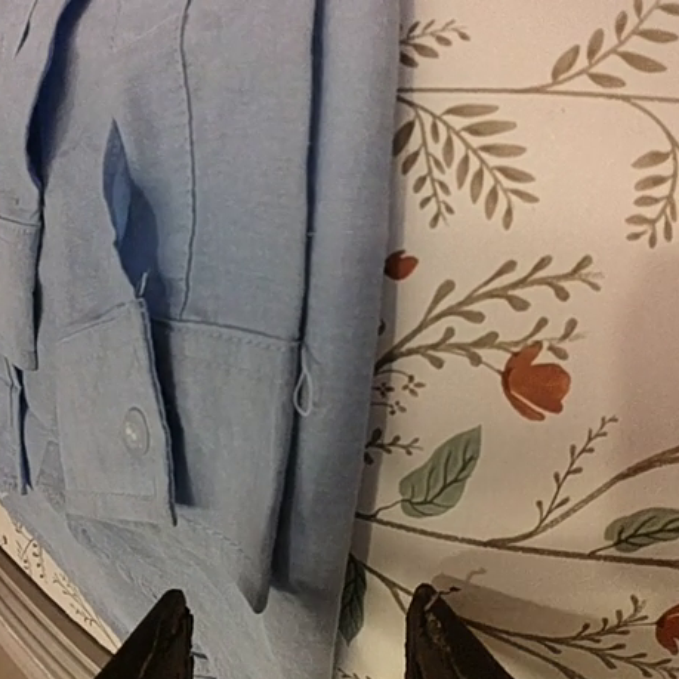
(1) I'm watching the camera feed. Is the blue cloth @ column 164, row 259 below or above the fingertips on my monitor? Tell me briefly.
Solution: The blue cloth @ column 164, row 259 appears above the fingertips in the 2D image.
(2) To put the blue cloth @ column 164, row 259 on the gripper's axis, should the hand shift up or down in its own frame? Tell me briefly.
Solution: Move the gripper up.
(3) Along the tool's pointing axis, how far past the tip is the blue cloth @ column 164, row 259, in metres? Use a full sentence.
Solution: Projected onto the approach axis, the distance from the fingertips to the blue cloth @ column 164, row 259 comes to 0.051 m.
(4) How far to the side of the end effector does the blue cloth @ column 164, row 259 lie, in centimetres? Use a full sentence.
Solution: Measured sideways from the fingers, the position of the blue cloth @ column 164, row 259 is 3.1 cm left.
